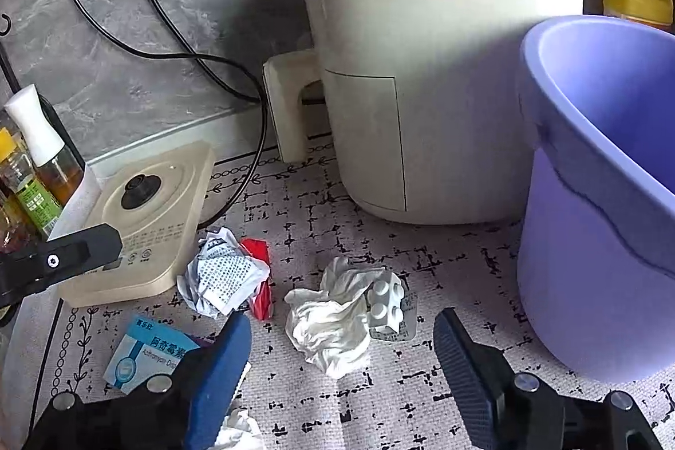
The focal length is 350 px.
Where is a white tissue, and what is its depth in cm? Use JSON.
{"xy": [329, 320], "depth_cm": 22.5}
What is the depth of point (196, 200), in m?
0.338
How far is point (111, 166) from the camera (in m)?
0.424
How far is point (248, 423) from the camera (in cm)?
18.3
